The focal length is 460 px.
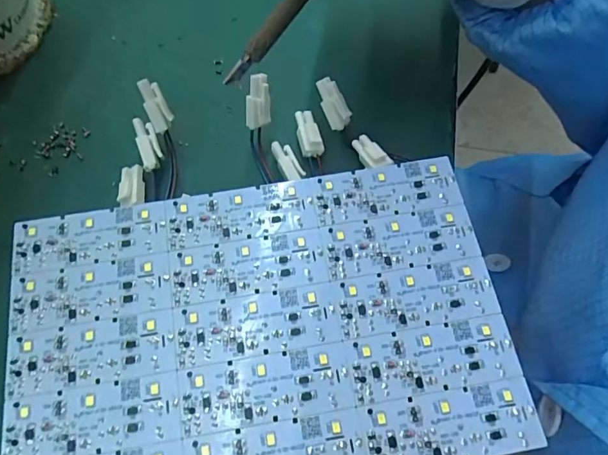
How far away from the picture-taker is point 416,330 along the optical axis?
18.0 cm

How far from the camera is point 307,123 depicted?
0.232 m

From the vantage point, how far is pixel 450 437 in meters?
0.166

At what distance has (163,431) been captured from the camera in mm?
166

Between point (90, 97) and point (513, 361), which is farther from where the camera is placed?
point (90, 97)

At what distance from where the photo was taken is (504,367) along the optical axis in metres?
0.175

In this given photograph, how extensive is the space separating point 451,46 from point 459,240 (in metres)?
0.131

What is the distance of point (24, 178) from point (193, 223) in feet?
0.334

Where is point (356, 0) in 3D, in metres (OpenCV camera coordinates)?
(0.029, -0.126, 0.251)

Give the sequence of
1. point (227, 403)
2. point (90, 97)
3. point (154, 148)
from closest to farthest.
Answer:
point (227, 403), point (154, 148), point (90, 97)

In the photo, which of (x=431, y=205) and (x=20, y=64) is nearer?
(x=431, y=205)

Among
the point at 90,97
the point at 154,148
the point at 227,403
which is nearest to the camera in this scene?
the point at 227,403

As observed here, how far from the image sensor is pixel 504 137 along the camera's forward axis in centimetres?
115.9

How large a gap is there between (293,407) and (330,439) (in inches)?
0.68

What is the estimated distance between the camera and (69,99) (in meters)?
0.246

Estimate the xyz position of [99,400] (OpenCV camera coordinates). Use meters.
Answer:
(-0.076, 0.064, 0.169)

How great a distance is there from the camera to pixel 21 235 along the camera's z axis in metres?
0.191

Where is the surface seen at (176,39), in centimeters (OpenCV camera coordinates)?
(-7.8, -11.5, 27.3)

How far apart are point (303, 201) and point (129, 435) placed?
0.370 ft

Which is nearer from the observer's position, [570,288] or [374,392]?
[374,392]

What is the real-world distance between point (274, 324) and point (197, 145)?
0.360 feet

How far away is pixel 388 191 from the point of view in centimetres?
20.1

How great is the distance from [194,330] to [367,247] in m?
0.078
